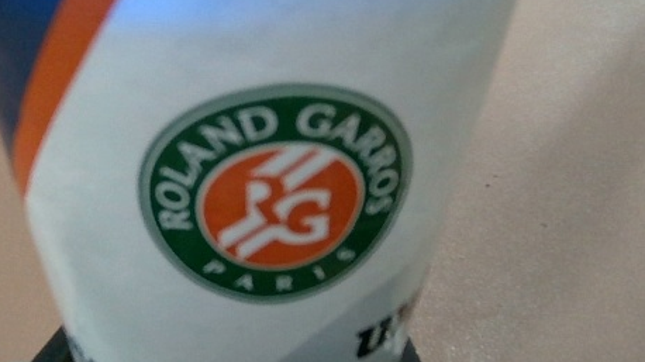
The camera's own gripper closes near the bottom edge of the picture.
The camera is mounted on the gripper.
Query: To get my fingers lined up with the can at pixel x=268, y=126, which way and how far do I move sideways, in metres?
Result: 0.010 m right.
